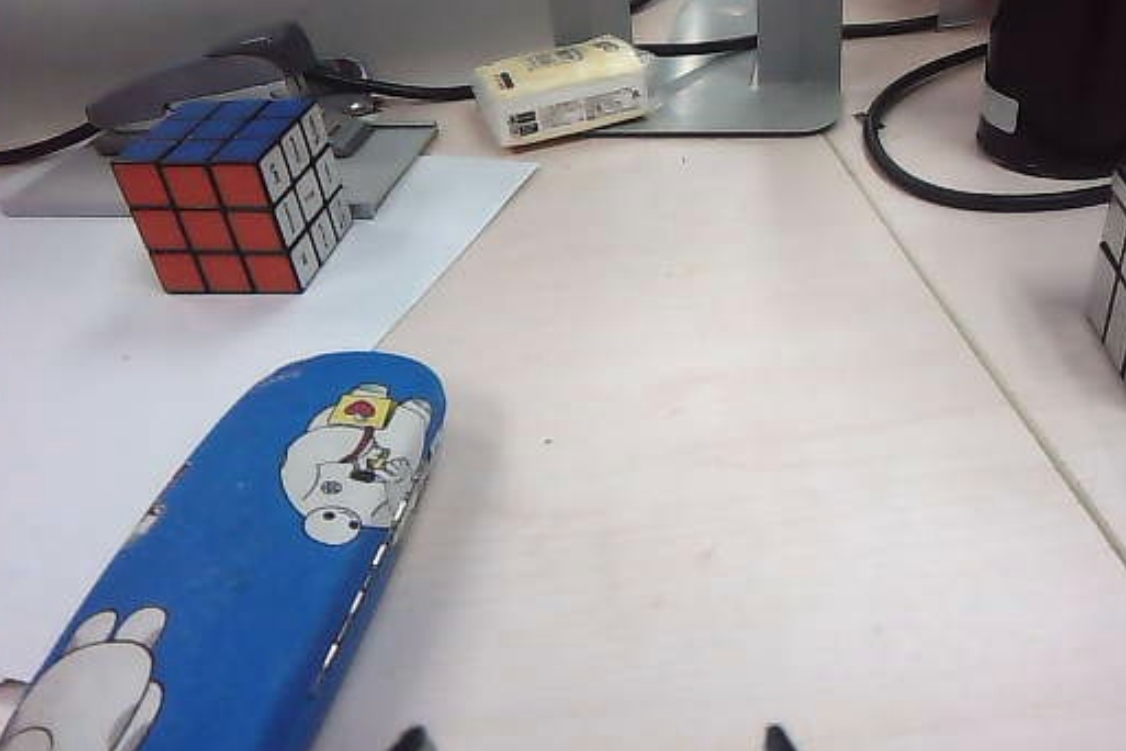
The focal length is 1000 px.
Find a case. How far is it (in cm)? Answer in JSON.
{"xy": [156, 738], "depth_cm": 20.3}
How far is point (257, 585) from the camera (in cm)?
23.4
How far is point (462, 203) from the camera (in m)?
0.456
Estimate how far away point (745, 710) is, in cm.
23.7
